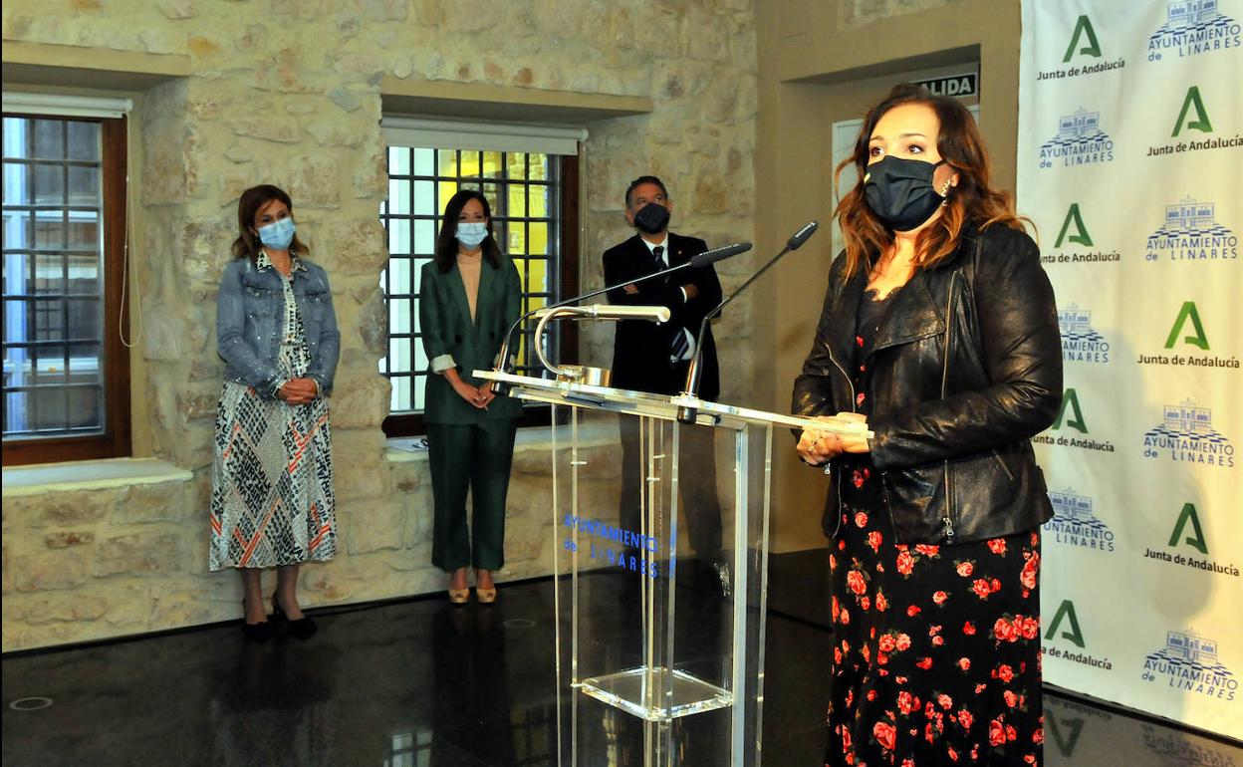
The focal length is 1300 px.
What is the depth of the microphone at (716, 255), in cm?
223.0
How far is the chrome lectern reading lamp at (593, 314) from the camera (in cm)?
224.7
